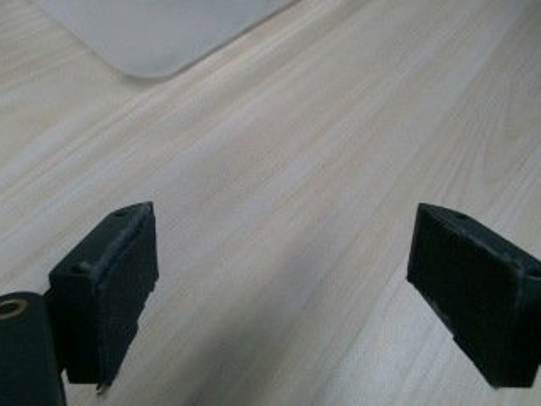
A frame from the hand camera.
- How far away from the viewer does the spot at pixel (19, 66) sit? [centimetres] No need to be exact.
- I'd estimate 17 cm.
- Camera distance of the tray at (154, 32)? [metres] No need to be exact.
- Roughly 0.19 m.
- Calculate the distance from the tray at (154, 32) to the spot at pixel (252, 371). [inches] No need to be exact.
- Close to 7 in.
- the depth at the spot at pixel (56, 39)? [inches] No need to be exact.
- 7 in from the camera.
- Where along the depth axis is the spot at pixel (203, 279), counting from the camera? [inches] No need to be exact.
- Approximately 5 in.
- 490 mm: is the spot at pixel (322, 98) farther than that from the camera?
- no
